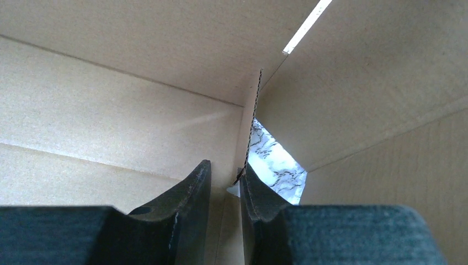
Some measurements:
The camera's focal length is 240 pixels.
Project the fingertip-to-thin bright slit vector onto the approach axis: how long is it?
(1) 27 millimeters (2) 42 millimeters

1

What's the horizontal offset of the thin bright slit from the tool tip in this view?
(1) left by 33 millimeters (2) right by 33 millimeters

2

